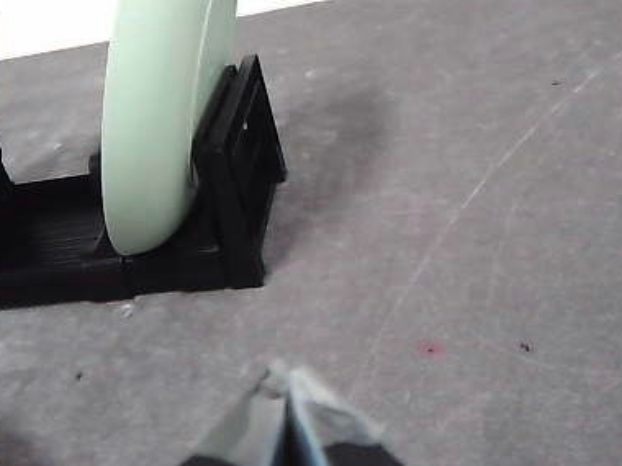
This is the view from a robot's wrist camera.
What's the z-distance of the surface at (169, 18) from the camera?
281 millimeters

If you measured from the camera, would the surface at (23, 398) or the surface at (310, 249) be closer?
the surface at (23, 398)

Please tell me the depth of the surface at (583, 205) as seen from the camera.
366 millimeters

So is the surface at (423, 38) further from the camera than 250 millimeters, would you say? (Y/N)
Y

